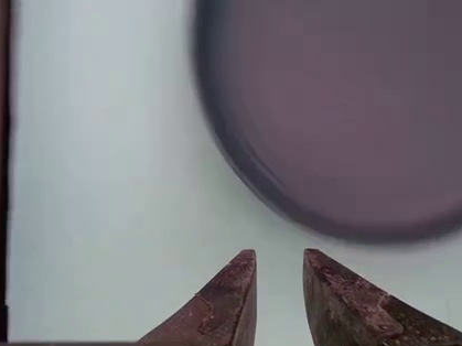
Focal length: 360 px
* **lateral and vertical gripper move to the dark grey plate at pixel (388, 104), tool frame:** right: 0.060 meters, up: 0.040 meters
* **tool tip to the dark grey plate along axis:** 0.095 meters
